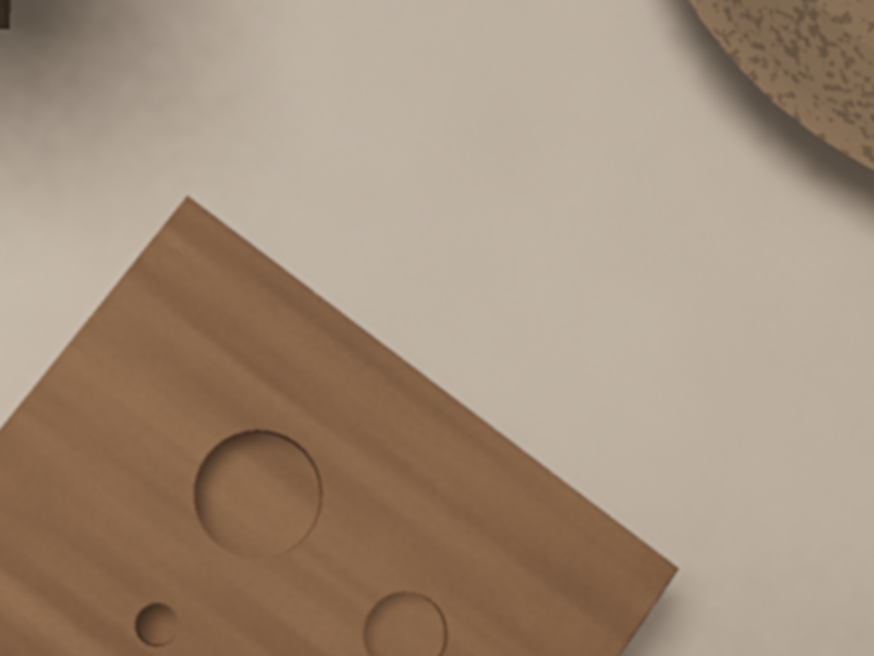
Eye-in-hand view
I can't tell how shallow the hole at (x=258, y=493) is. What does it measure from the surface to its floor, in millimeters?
4 mm.
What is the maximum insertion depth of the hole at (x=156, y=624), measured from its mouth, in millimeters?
5 mm.
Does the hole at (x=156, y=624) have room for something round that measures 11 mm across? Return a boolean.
False
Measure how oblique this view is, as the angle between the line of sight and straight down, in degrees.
15 deg.
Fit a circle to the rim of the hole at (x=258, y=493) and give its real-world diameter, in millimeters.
21 mm.
